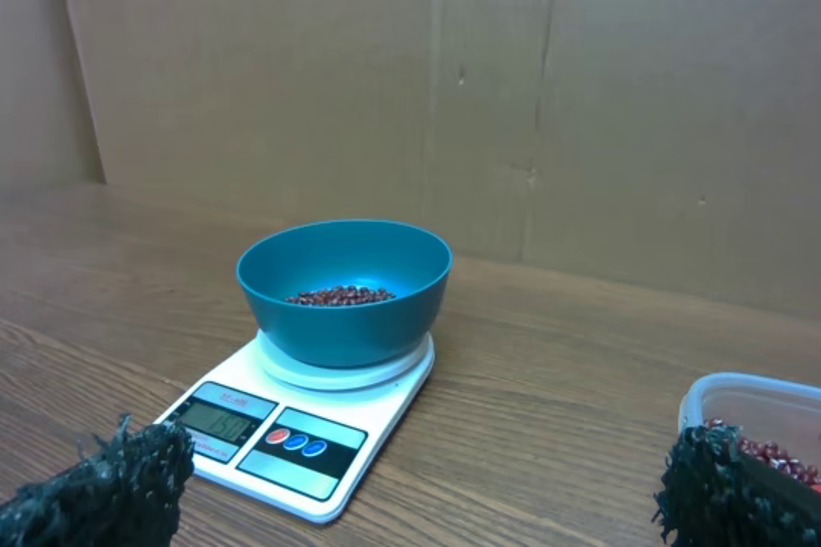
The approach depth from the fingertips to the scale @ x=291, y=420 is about 19.6 cm.
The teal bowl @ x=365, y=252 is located 38.7 cm from the end effector's fingertips.
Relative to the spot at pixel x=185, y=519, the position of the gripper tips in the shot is higher.
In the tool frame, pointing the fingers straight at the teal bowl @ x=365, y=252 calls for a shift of 6.8 cm left and 10.9 cm down.
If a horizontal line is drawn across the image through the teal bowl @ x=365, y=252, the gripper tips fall below it.
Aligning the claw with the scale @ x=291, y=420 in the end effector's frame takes 10.1 cm left and 16.5 cm down.
